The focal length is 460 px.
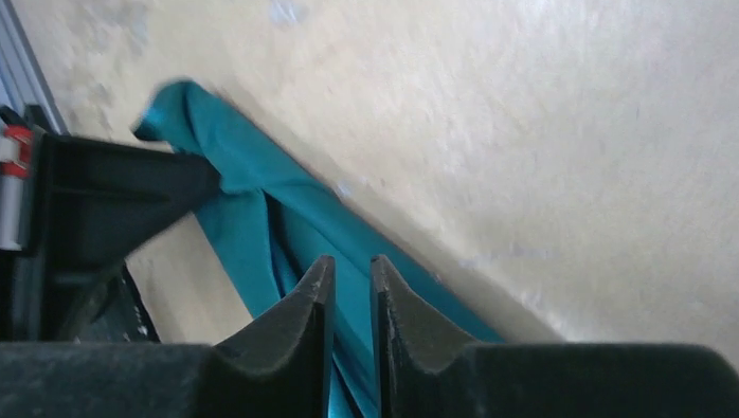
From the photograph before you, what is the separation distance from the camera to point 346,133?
19.8 cm

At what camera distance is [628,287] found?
0.141 metres

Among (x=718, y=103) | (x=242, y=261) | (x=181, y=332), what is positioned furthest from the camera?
(x=181, y=332)

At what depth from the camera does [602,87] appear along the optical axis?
13.7cm

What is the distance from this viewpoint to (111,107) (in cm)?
32.7

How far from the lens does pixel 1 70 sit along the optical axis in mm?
454

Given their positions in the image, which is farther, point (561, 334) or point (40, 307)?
point (40, 307)

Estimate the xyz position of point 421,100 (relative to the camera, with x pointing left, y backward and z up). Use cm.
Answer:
(-1.9, -17.4, 4.1)

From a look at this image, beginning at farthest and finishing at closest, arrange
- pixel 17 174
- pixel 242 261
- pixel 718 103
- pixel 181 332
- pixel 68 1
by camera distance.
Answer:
pixel 68 1 > pixel 181 332 > pixel 242 261 > pixel 17 174 > pixel 718 103

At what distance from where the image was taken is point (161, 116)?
22.7cm

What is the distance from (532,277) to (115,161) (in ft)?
0.611

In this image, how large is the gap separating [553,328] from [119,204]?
19.1 centimetres

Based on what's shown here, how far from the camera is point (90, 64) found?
338 mm

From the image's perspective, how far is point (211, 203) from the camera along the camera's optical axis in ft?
0.801

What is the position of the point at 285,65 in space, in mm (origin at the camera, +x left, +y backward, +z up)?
(39, -214, 67)

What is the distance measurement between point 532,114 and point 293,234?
119 mm

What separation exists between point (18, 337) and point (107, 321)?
219 millimetres

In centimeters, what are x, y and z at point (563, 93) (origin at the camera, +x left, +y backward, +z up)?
(-6.0, -14.4, 3.6)

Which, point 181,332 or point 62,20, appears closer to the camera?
point 181,332

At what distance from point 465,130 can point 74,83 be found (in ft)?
1.120

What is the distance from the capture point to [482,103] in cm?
16.0

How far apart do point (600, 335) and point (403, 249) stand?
0.077 meters

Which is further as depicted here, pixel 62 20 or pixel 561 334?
pixel 62 20
